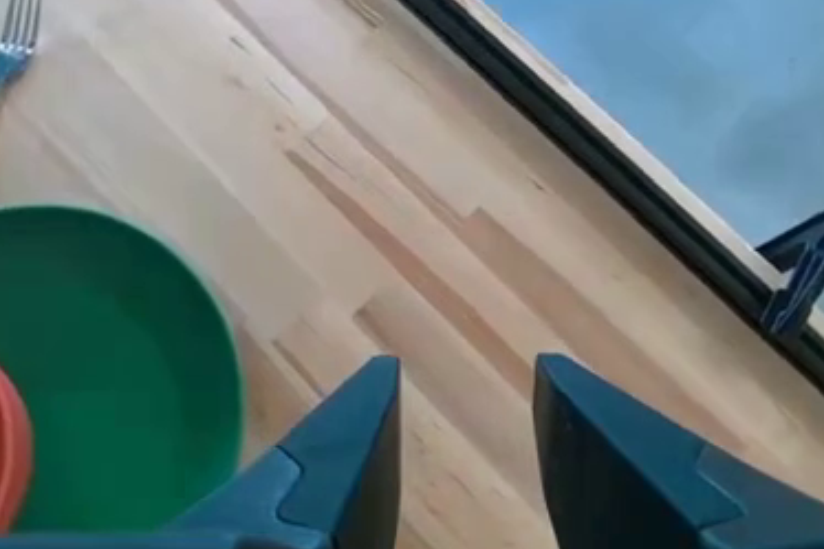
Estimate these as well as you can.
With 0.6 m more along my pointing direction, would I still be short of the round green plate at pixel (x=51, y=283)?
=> Nope.
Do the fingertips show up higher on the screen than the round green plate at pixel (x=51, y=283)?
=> Nope.
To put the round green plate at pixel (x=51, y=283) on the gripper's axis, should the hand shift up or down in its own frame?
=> Down.
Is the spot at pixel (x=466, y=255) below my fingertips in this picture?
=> Nope.
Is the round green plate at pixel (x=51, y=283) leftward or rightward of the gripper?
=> left
